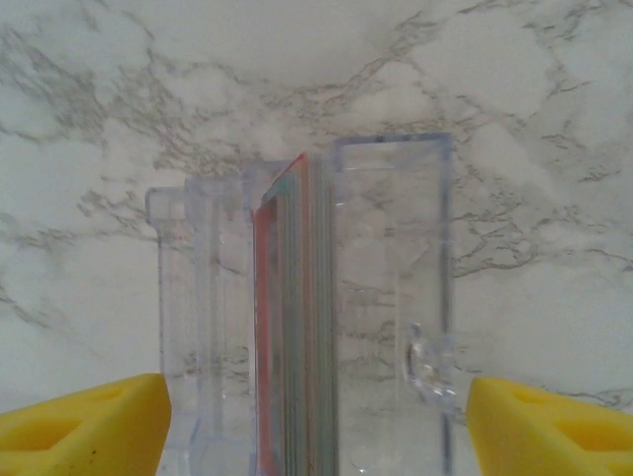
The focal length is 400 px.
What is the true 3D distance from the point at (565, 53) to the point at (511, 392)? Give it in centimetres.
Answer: 15.8 centimetres
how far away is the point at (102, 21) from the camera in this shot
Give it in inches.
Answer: 7.3 inches
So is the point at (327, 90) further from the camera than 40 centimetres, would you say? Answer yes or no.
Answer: no
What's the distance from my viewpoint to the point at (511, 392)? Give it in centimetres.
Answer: 8.0 centimetres
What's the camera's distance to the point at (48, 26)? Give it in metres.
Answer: 0.187 metres
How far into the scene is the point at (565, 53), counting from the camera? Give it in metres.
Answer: 0.170 metres
